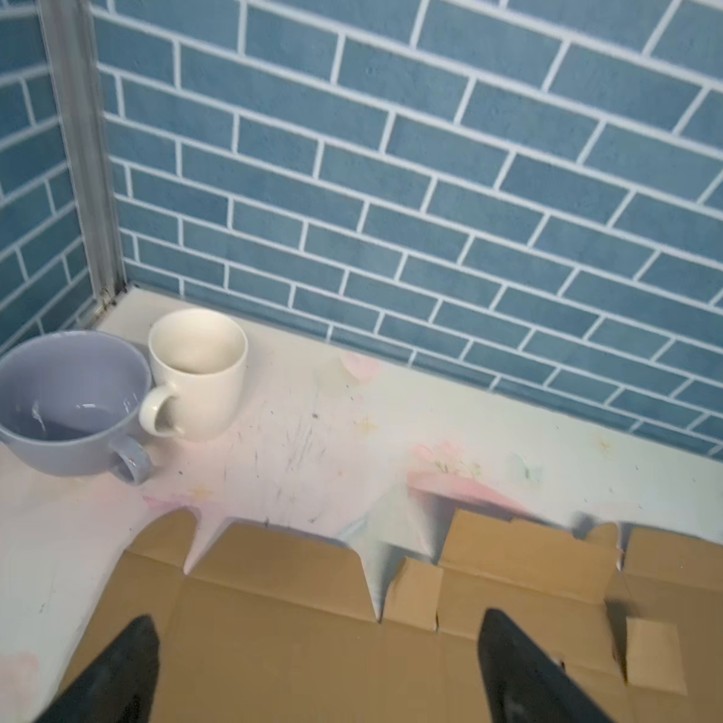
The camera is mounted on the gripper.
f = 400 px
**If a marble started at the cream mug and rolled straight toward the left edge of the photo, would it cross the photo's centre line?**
No

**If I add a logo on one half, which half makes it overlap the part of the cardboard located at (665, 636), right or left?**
Right

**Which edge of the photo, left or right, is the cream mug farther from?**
Right

